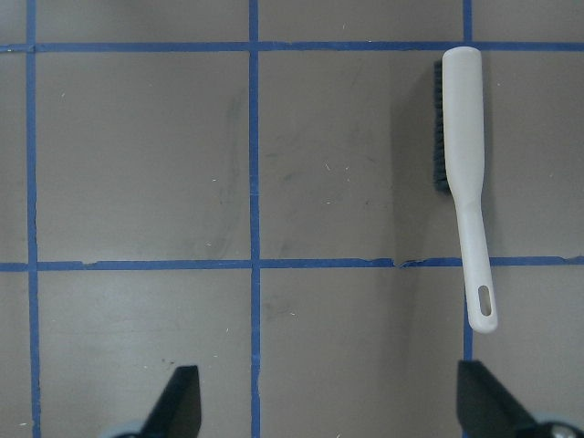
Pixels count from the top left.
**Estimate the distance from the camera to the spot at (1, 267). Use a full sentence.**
The camera sees the spot at (1, 267) at a depth of 463 millimetres.

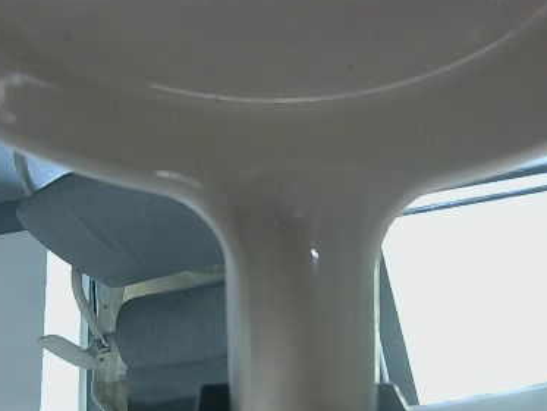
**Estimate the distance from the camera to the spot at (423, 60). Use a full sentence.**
The camera sees the spot at (423, 60) at a depth of 185 millimetres.

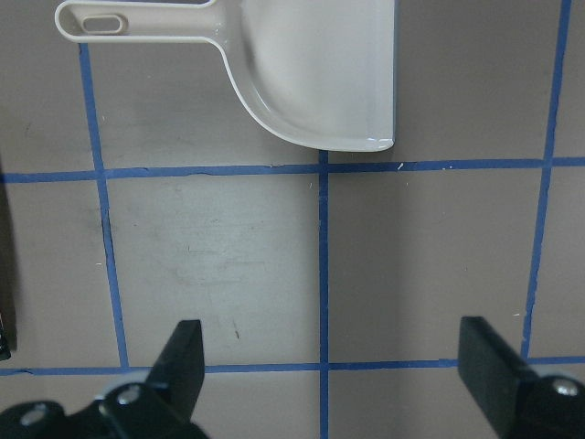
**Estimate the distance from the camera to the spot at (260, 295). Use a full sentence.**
The camera sees the spot at (260, 295) at a depth of 490 millimetres.

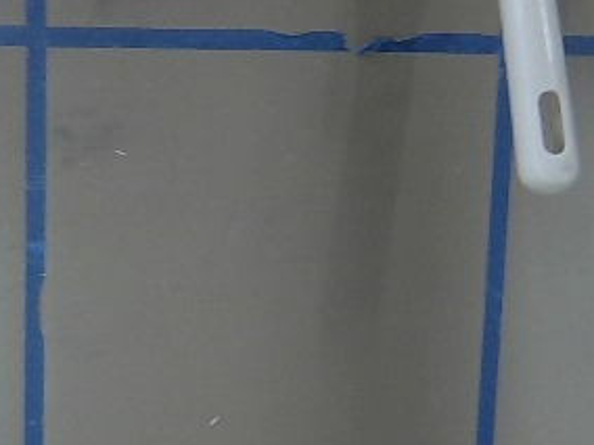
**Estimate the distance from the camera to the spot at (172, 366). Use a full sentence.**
The camera sees the spot at (172, 366) at a depth of 494 millimetres.

